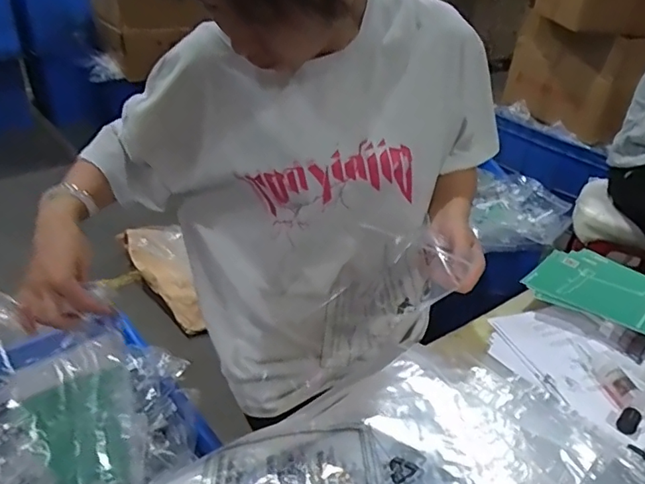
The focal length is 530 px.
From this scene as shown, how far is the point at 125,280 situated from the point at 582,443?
1678 millimetres

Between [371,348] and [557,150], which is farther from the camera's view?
[557,150]

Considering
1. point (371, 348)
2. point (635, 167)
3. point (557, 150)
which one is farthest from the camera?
point (557, 150)

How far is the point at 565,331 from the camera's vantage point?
0.677 meters

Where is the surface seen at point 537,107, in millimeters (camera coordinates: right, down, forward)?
(1004, -631, 2428)

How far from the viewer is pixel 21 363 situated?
685mm

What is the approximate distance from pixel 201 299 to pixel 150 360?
26.4 centimetres

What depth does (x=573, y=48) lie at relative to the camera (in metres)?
2.179

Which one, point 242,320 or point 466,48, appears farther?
point 242,320

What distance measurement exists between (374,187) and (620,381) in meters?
0.366

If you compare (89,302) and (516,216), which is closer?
(89,302)

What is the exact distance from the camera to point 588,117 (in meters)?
2.165

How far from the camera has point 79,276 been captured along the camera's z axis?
66.5cm

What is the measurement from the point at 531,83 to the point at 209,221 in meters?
2.133

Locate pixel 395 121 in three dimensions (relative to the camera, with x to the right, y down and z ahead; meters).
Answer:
(0.093, -0.153, 0.673)

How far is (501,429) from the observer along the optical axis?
531 mm

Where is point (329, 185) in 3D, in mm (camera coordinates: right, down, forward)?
(9, -71, 666)

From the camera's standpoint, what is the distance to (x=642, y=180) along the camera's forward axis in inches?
57.33

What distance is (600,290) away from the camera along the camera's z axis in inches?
27.82

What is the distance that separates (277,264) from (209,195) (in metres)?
0.139

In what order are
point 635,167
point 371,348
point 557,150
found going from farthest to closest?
point 557,150
point 635,167
point 371,348

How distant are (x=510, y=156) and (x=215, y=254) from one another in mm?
2051

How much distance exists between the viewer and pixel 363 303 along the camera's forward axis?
66.4 centimetres
